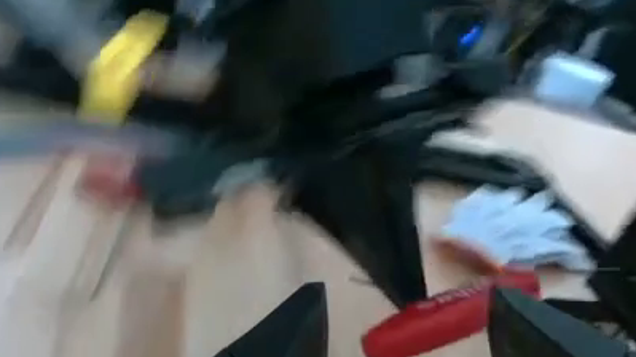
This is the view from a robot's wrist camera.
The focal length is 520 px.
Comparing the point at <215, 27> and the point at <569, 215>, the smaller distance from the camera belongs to the point at <215, 27>.
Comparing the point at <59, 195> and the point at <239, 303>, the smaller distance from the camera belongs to the point at <239, 303>.
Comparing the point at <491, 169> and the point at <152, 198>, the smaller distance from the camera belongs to the point at <152, 198>.
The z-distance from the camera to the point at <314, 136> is 22 centimeters.
